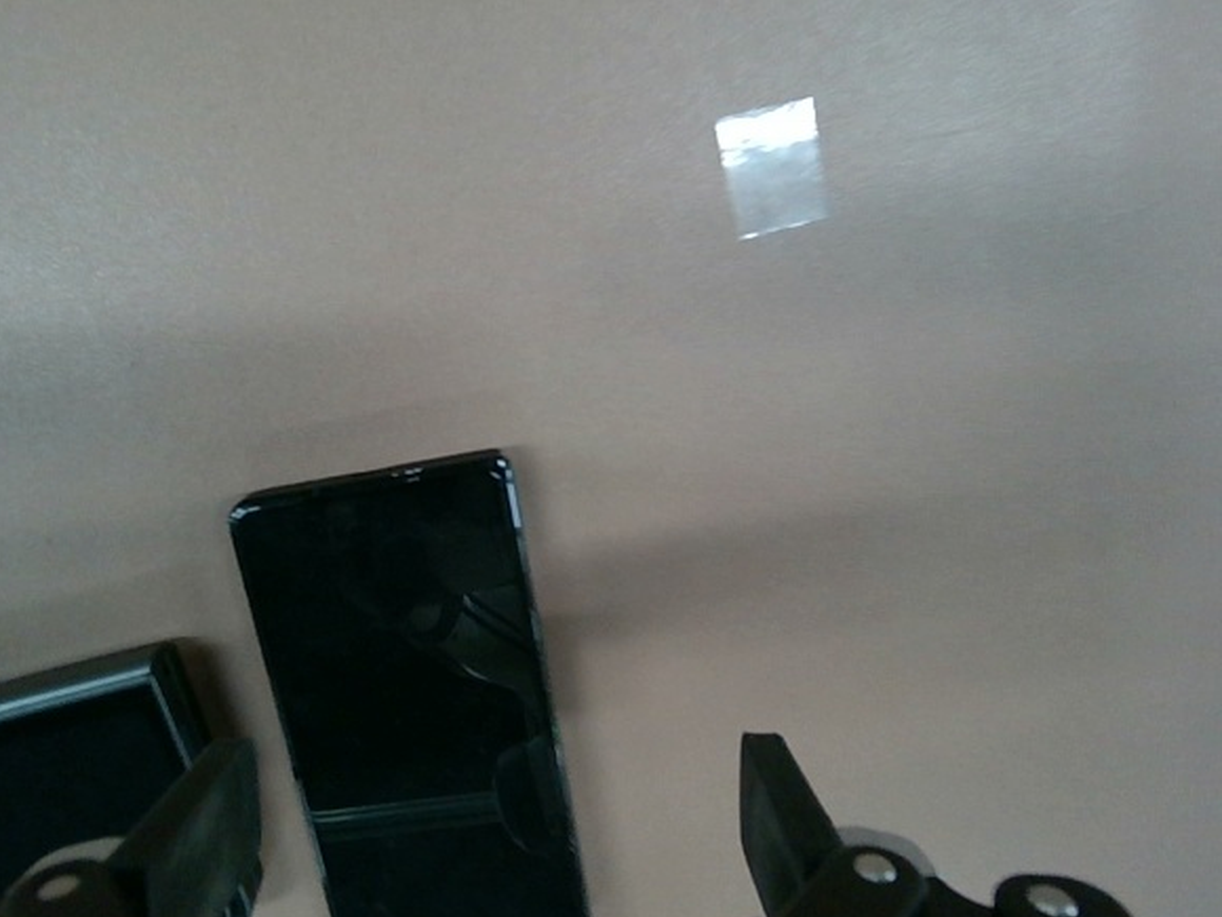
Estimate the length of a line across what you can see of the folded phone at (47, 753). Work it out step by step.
Physical span: about 4.7 cm
Edges: (10, 681), (93, 842)
Span in pixels = sqrt((93 - 10)^2 + (842 - 681)^2) = 181 px
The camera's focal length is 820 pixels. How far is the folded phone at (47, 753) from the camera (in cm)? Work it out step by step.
Distance from the camera = focal length * physical span / span in pixels = 820 * 4.7 / 181 = 21.3 cm
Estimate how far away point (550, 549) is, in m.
0.22
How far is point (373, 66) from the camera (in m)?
0.19
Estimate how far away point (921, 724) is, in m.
0.24
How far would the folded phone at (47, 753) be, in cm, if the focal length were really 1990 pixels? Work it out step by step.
Distance from the camera = focal length * physical span / span in pixels = 1990 * 4.7 / 181 = 51.7 cm
